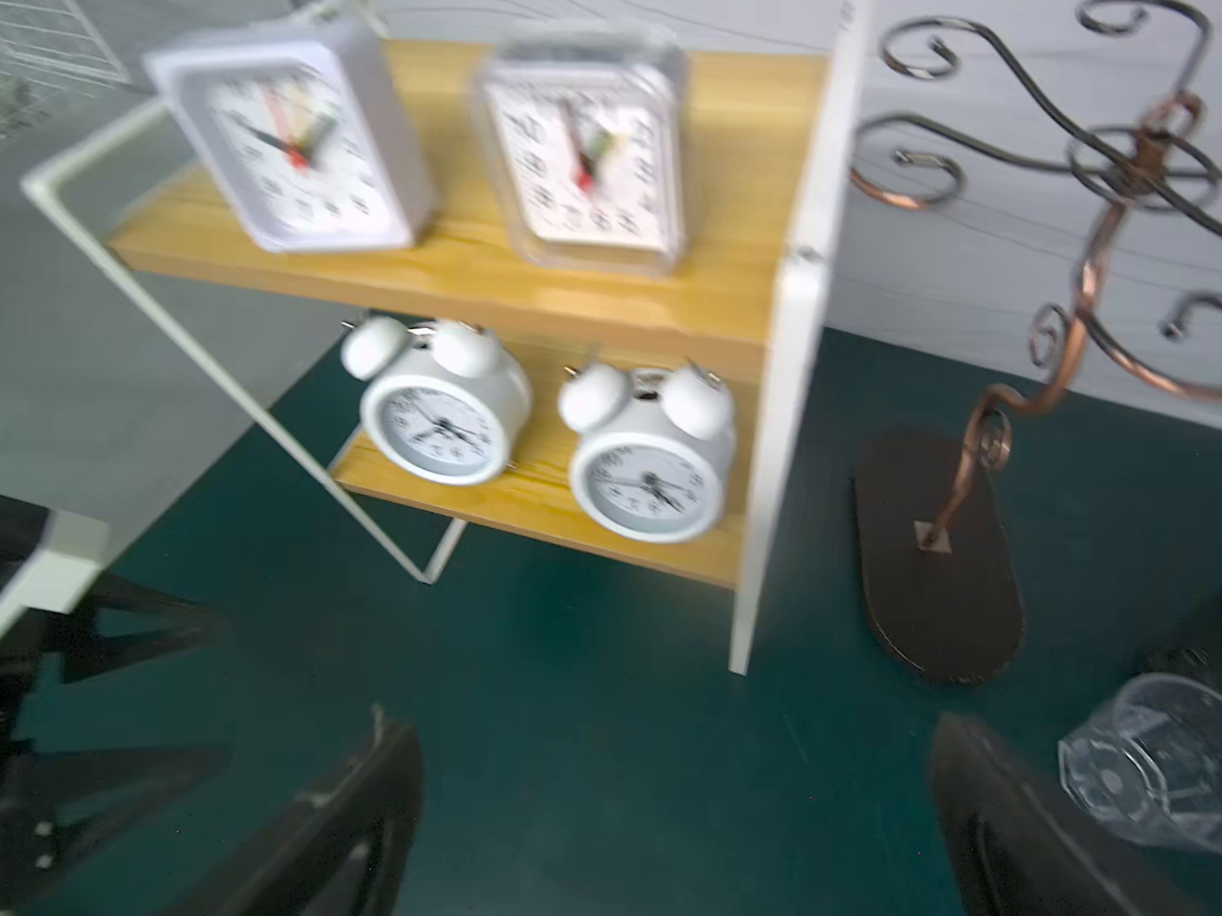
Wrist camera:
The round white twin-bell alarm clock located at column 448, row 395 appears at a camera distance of 29.7 cm.
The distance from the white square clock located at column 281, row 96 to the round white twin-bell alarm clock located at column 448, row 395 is 14.8 cm.
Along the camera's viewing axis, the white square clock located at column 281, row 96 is 16.9 cm out.
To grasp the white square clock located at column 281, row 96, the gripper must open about 6.7 cm.
